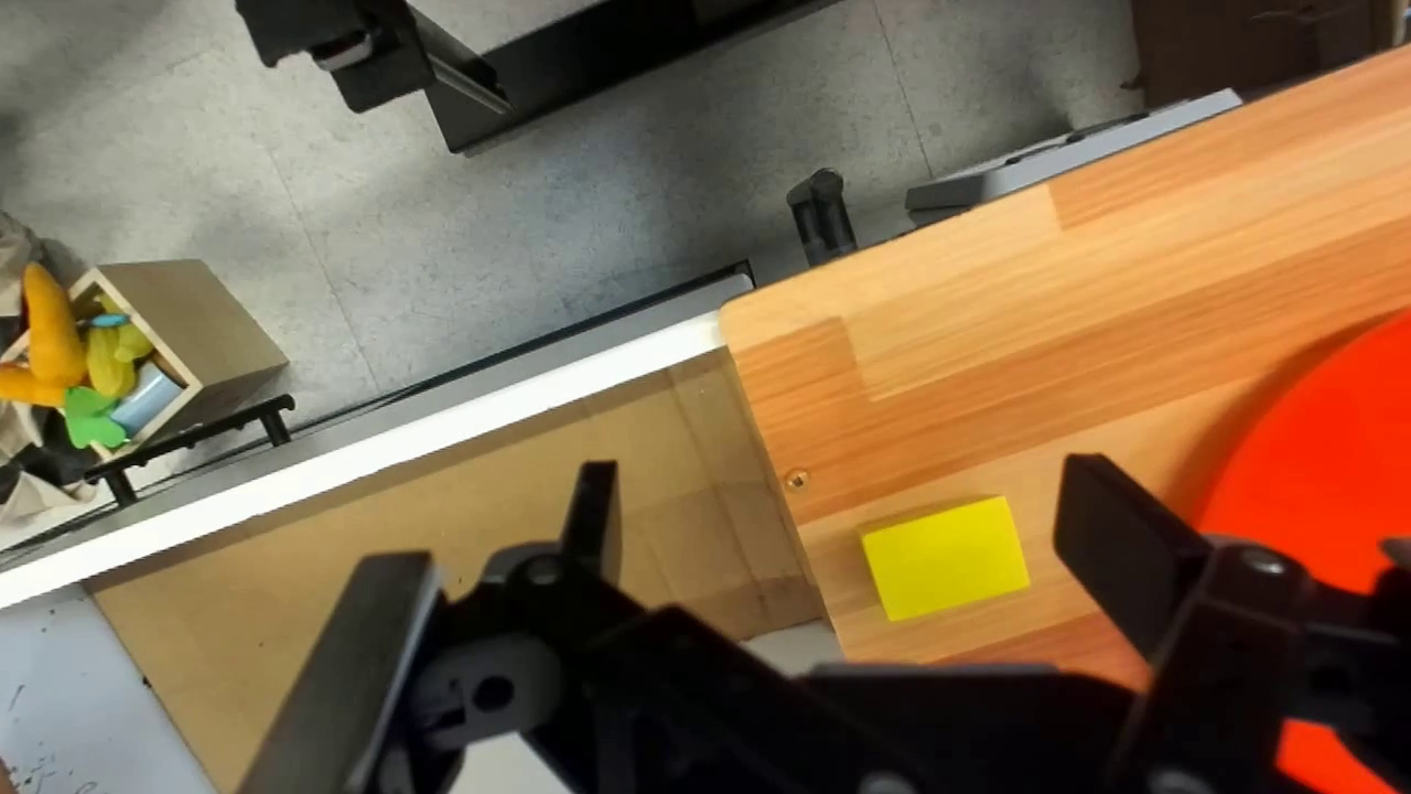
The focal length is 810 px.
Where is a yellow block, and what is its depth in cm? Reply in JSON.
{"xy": [943, 558], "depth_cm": 26.9}
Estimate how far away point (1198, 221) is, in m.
0.245
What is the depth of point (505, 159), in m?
0.852
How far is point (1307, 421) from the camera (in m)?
0.249
